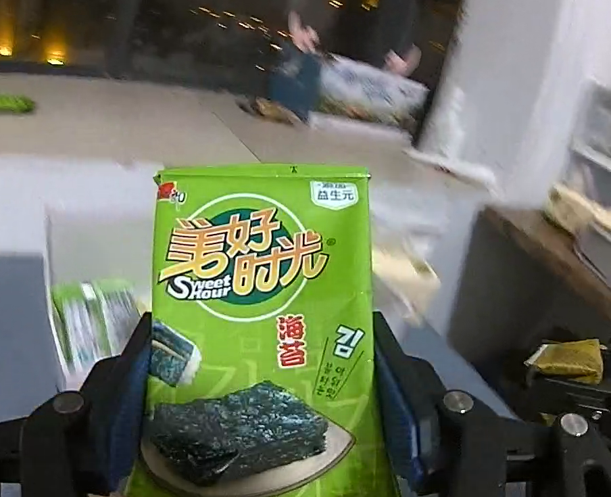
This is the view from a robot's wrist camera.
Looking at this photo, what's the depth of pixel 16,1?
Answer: approx. 63.9 cm
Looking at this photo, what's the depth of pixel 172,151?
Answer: approx. 51.7 cm
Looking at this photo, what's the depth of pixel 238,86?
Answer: approx. 100.0 cm
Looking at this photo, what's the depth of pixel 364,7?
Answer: approx. 103.3 cm
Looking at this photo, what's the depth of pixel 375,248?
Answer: approx. 52.0 cm
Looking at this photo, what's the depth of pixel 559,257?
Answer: approx. 62.5 cm
